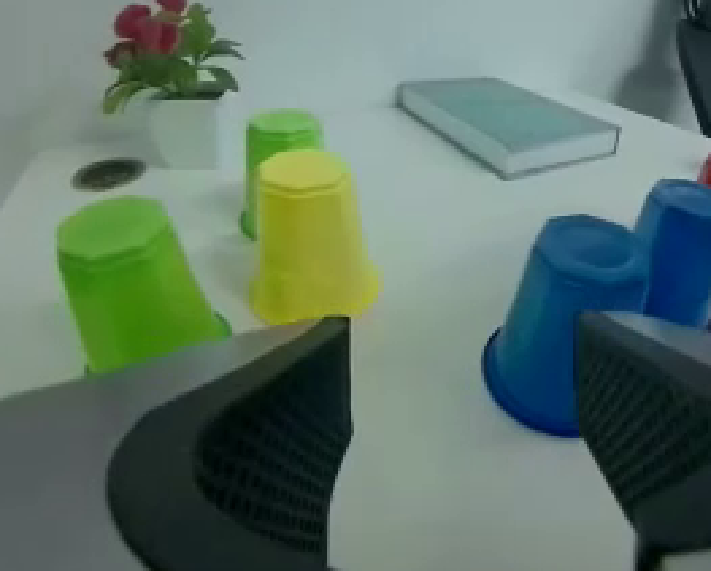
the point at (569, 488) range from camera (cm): 15
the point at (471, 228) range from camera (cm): 29
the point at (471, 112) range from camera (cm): 40
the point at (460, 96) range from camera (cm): 46
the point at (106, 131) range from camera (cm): 42
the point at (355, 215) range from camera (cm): 21
